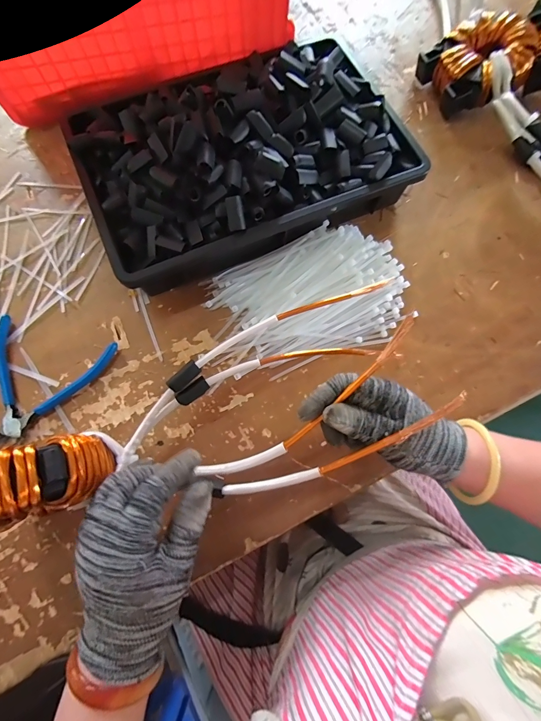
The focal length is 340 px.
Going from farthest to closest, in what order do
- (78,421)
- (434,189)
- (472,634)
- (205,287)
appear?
(434,189)
(205,287)
(78,421)
(472,634)

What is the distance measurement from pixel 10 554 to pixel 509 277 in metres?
0.619

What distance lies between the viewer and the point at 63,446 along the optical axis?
247 millimetres

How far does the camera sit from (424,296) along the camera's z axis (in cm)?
40.4

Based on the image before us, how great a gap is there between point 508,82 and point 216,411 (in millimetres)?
553

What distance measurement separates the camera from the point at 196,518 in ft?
0.767

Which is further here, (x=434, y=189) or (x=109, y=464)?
(x=434, y=189)

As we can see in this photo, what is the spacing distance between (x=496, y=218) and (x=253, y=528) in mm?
479

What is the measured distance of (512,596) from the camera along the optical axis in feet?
0.643

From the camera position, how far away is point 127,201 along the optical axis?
0.357 meters

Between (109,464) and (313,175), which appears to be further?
(313,175)

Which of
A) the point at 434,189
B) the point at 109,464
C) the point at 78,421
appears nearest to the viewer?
the point at 109,464

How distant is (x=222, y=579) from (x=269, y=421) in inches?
10.18

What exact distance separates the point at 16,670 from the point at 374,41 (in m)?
0.889

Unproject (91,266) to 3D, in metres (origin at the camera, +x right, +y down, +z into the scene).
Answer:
(-0.217, -0.115, 0.409)

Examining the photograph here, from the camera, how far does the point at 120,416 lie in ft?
1.183

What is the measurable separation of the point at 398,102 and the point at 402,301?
1.072 ft

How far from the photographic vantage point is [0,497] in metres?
0.216

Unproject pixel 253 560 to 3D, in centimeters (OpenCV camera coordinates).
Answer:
(-2.3, 27.4, 46.0)

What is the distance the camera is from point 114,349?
377 millimetres

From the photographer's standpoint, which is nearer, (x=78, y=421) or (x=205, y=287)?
(x=78, y=421)

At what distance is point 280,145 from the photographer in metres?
0.367

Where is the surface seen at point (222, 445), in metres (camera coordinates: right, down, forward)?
(-0.050, 0.090, 0.353)
